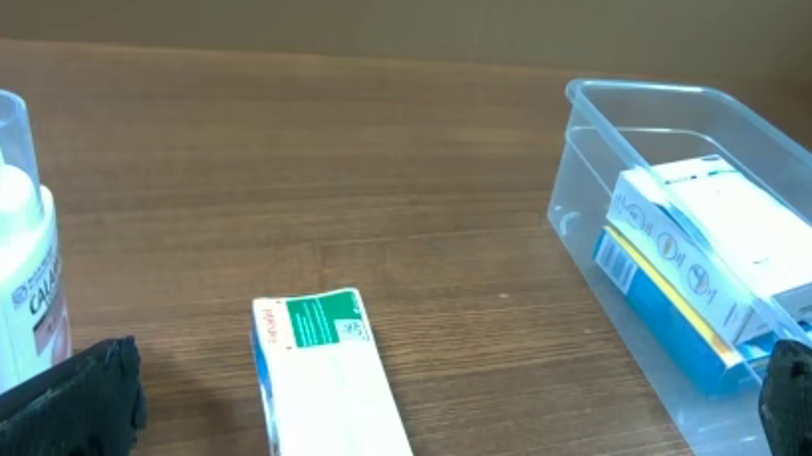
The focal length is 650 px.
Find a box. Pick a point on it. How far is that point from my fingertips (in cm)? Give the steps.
Where the fingertips would meet: pixel (450, 372), depth ≈ 9.5 cm
Box: pixel (783, 264), depth ≈ 32.4 cm
Forward = object depth − fingertip depth = 32.4 − 9.5 = 22.9 cm
Right of the fingertips ≈ 16.6 cm
Down from the fingertips ≈ 2.7 cm
Distance = √(forward² + right² + down²) = √(22.9² + 16.6² + 2.7²) = 28.4 cm
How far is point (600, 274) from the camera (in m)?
0.39
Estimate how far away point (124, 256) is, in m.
0.34
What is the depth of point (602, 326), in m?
0.36
